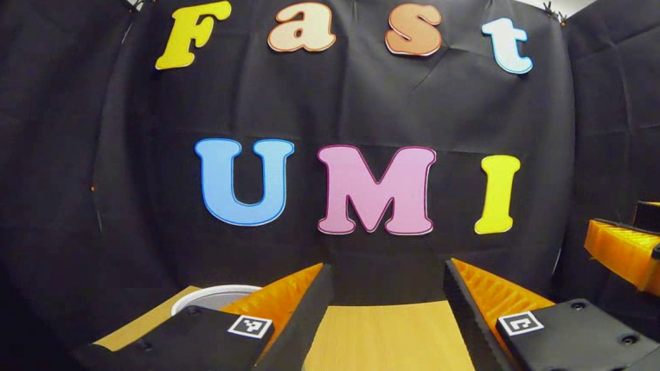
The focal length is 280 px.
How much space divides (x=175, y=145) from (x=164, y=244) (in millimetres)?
337

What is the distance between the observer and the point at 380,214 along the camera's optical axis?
0.64 m

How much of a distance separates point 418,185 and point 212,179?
49.9cm

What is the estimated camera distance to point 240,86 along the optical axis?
0.60 m

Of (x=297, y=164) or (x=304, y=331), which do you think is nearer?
(x=304, y=331)

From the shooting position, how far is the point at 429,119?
593mm

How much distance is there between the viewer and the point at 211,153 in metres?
0.64

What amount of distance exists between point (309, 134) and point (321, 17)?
32.9 centimetres

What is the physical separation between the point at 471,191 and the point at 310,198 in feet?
1.30

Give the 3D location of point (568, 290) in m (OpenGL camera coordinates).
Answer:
(0.747, -0.453, -0.606)

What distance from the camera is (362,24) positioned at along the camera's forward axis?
1.824ft

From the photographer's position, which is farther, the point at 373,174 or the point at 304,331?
the point at 373,174

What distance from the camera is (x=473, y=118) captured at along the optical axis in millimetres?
584

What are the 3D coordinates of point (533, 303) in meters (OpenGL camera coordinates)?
(0.070, -0.054, -0.074)

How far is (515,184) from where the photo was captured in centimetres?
61.4

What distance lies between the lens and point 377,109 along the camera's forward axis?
1.952 feet

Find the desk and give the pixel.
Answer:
(384, 342)
